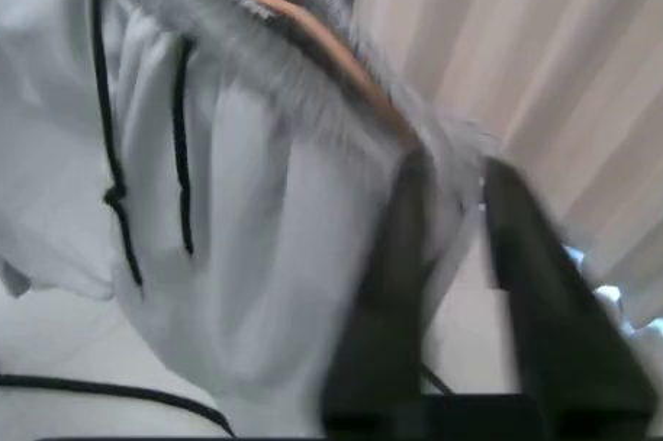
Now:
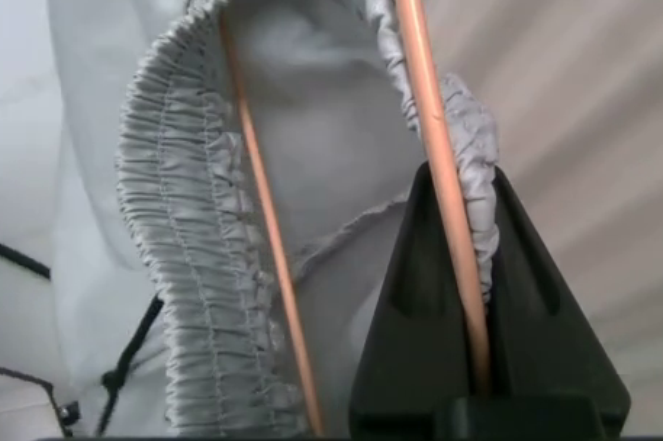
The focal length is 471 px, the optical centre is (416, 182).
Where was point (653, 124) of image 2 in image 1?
[637, 21]
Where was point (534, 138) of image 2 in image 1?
[522, 83]
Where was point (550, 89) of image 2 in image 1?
[521, 28]
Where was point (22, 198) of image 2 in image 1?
[43, 324]
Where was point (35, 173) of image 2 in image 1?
[47, 295]
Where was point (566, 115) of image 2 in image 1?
[546, 47]
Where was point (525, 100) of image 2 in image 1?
[500, 49]
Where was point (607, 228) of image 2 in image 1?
[627, 142]
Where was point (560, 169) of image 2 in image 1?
[559, 102]
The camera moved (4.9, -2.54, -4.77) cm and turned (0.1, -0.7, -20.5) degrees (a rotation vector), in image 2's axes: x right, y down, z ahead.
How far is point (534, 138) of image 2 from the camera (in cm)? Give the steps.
Match in image 1: (522, 83)
Lens distortion: small
Corrected for the turn = (522, 83) rotated by (-0.1, 0.7, 20.5) degrees = (556, 128)
Disparity in x = 556 − 534 = 22 px
Pixels from centre = 556 − 416 = 140 px
Depth = (focal length × move right − pixels from centre × move ahead) / disparity = (471 × 4.9 − 140 × (-4.77)) / 22 = (2307.9 − (-667.8)) / 22 = 2975.7 / 22 = 135.3 cm
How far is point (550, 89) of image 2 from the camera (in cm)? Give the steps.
Match in image 1: (521, 28)
Lens distortion: small
Corrected for the turn = (521, 28) rotated by (-0.1, 0.7, 20.5) degrees = (574, 76)
Disparity in x = 574 − 550 = 24 px
Pixels from centre = 574 − 416 = 158 px
Depth = (focal length × move right − pixels from centre × move ahead) / disparity = (471 × 4.9 − 158 × (-4.77)) / 24 = (2307.9 − (-753.66)) / 24 = 3061.56 / 24 = 127.6 cm
